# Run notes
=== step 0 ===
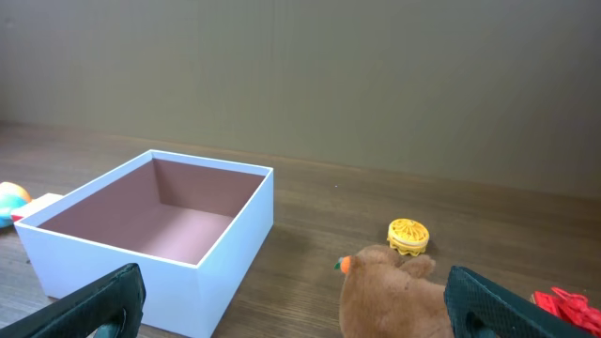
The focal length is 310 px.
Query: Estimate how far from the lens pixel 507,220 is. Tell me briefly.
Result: Around 47.2 cm.
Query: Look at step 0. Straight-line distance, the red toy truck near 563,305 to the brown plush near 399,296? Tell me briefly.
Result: 22.2 cm
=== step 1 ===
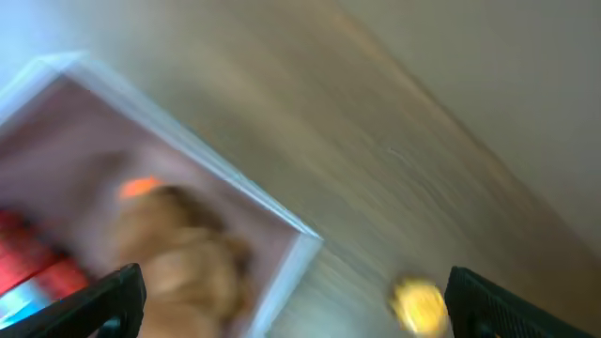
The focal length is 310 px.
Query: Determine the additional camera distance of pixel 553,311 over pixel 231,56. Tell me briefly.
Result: It's 12.9 cm farther away.
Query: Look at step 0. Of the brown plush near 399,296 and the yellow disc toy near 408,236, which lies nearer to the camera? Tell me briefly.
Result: The brown plush is closer to the camera.
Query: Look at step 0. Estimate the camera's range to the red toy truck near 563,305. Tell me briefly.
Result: The red toy truck near 563,305 sits about 31.8 cm away.
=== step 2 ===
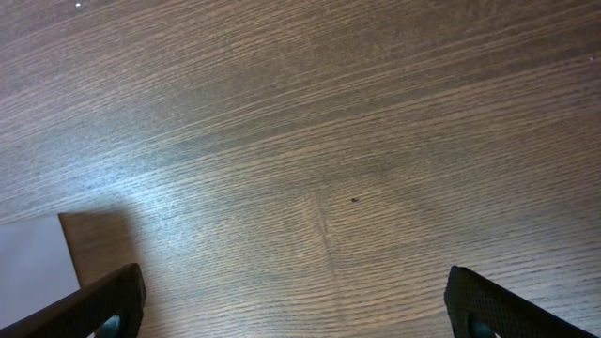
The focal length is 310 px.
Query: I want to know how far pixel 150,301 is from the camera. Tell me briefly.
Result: 23.4 cm.
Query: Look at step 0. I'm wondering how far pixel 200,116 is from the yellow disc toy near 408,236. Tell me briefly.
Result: About 50.2 cm apart.
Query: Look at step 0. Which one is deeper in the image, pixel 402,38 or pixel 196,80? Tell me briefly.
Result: Pixel 196,80 sits farther back.
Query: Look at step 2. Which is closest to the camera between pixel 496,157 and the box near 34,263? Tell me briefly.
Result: Pixel 496,157 is in front.
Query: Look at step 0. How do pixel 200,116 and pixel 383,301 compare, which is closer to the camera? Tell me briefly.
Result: Pixel 383,301 is closer.
